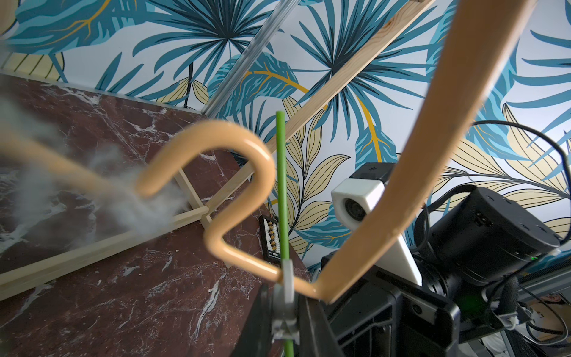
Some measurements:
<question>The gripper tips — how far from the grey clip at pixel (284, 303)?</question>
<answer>I estimate 1.5 centimeters.</answer>
